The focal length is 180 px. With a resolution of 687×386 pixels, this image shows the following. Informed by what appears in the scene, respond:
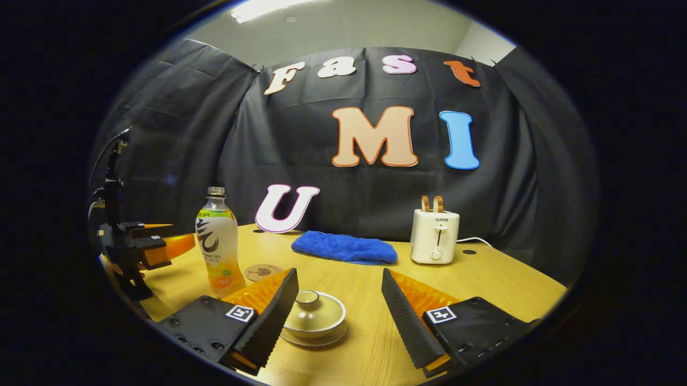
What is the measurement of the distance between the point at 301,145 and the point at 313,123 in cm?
14.6

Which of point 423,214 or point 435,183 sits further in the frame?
point 435,183

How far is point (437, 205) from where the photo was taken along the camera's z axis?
496 mm

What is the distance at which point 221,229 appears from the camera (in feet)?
0.59

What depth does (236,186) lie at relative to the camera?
951mm

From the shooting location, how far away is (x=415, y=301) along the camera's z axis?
8.6 cm

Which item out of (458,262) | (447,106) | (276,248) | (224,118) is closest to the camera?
(458,262)

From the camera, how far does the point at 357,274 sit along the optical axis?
1.258ft

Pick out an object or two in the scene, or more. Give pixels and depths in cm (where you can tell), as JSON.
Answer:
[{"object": "wooden table", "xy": [498, 279]}, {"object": "cream teacup", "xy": [313, 319]}, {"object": "folded blue cloth", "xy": [344, 248], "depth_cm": 51.7}, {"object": "round cork coaster", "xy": [263, 272], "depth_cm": 34.2}, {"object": "bottle", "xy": [216, 242], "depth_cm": 17.2}, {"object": "white toaster", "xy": [435, 236], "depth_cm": 40.3}]

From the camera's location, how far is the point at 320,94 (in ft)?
2.69

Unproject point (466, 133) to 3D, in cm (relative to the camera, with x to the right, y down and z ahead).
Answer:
(53.7, -31.6, 57.1)

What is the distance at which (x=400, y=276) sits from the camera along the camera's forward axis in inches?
4.88

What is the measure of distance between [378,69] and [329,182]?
2.722 ft

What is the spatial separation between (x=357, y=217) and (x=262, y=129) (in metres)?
0.83

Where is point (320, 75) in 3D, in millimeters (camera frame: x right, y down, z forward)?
(-154, -896, 848)

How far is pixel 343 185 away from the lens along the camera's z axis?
0.77 meters

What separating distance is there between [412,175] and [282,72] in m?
1.32

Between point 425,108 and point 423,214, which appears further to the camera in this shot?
point 425,108
